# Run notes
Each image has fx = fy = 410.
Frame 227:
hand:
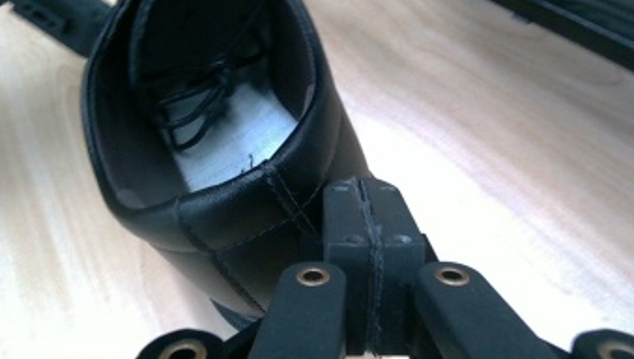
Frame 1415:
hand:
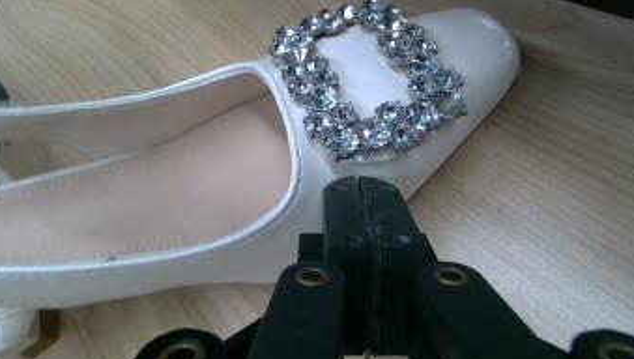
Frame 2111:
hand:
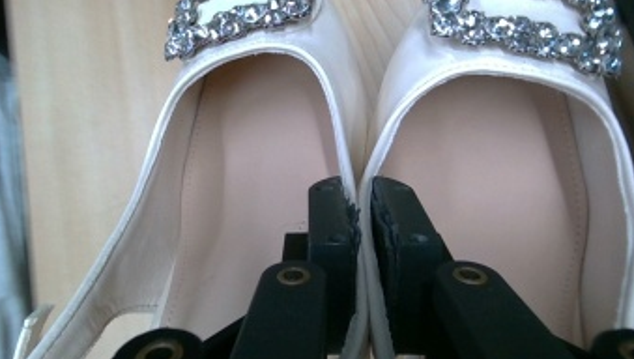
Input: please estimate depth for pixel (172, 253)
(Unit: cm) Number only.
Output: 17
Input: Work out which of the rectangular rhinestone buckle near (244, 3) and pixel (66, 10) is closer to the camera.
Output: rectangular rhinestone buckle near (244, 3)
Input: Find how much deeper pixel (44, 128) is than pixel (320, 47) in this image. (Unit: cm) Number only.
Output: 14
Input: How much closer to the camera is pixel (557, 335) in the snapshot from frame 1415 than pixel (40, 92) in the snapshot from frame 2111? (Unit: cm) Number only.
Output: 17
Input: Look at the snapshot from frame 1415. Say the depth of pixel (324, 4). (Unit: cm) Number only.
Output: 19
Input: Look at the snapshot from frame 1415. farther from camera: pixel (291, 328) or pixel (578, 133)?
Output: pixel (578, 133)
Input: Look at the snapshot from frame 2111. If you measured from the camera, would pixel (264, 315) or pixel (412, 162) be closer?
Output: pixel (264, 315)
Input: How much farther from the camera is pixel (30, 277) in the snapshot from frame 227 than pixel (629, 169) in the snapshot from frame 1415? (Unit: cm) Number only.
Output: 11
